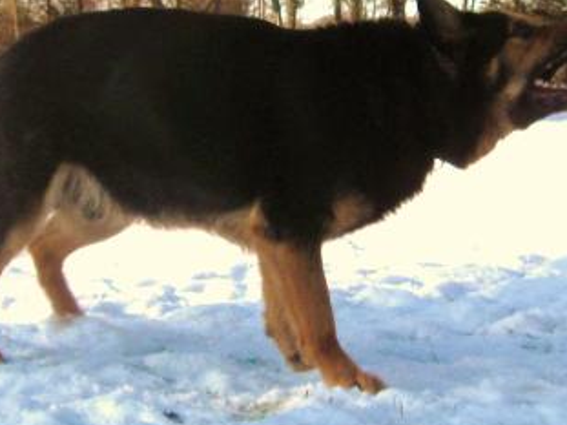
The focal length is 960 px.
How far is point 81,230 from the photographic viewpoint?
4.73 metres

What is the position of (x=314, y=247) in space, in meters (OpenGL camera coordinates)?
(0.12, -0.14, -3.84)

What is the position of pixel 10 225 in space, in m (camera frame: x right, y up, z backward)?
(-1.17, -0.06, -4.06)

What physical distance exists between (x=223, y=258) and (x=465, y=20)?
2.86 m

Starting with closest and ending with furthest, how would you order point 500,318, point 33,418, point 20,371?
point 33,418, point 20,371, point 500,318

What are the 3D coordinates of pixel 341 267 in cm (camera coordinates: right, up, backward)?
(37, -35, -624)

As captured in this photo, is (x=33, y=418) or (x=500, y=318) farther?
(x=500, y=318)

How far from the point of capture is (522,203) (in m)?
8.98

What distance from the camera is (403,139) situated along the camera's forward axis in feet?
13.1

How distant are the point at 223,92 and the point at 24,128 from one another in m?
0.87

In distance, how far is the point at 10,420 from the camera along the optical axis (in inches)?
121

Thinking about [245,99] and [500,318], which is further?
[500,318]

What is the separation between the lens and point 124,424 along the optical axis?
3096 millimetres

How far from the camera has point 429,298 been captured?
5.41 metres

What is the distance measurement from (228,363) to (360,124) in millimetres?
1136

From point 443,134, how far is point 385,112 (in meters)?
0.31

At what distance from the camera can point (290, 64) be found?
13.0 feet

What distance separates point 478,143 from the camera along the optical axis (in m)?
4.22

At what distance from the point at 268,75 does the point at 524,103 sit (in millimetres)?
1119

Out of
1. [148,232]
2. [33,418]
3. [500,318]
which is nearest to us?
[33,418]

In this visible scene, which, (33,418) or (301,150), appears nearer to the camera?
(33,418)

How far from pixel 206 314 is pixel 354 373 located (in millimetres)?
1368

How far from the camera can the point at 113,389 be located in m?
3.51
